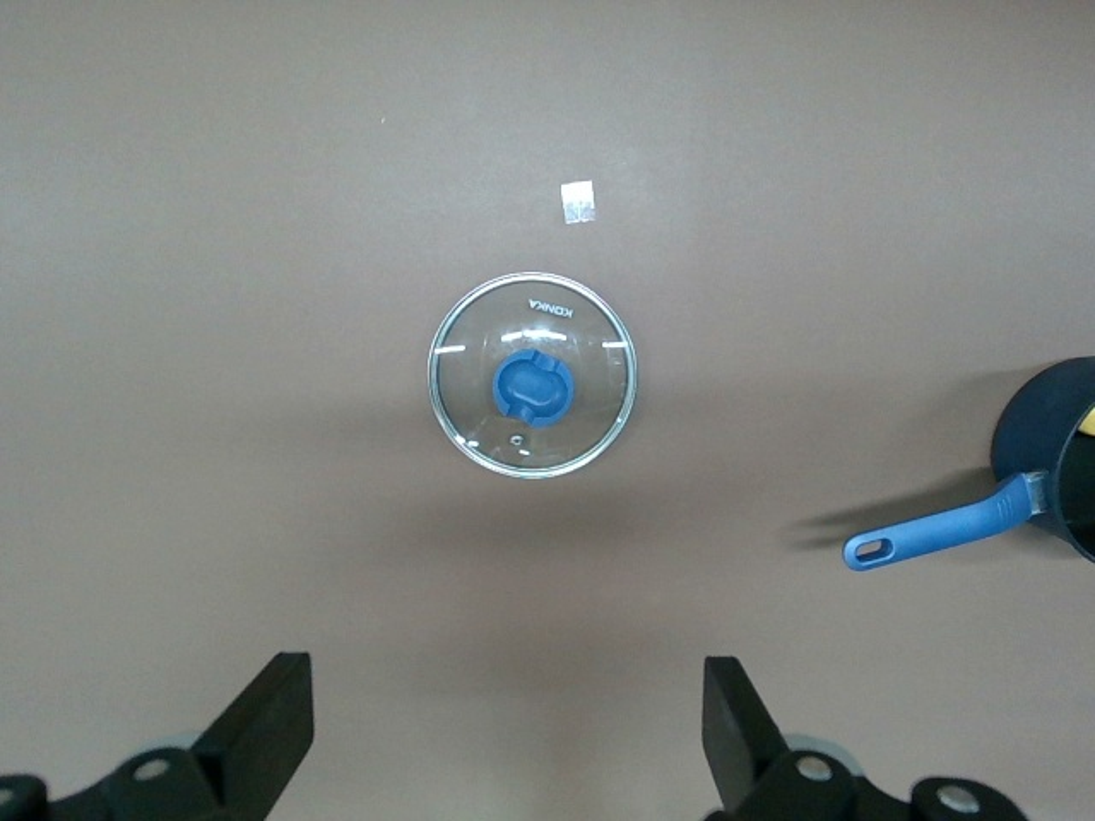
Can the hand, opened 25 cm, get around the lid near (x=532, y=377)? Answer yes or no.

Yes

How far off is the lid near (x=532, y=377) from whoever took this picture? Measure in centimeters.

50.3 cm or so.

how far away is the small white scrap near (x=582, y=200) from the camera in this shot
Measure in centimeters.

Looks like 52.7 cm.

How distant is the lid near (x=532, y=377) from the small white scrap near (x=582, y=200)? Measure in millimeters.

149 mm

